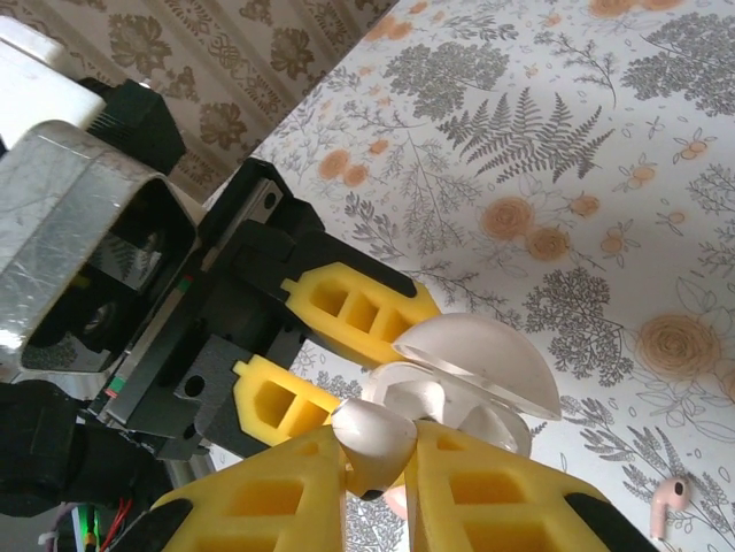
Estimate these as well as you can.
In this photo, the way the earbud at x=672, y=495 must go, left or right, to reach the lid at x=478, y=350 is left.
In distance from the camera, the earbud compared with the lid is farther.
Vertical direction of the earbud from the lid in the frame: down
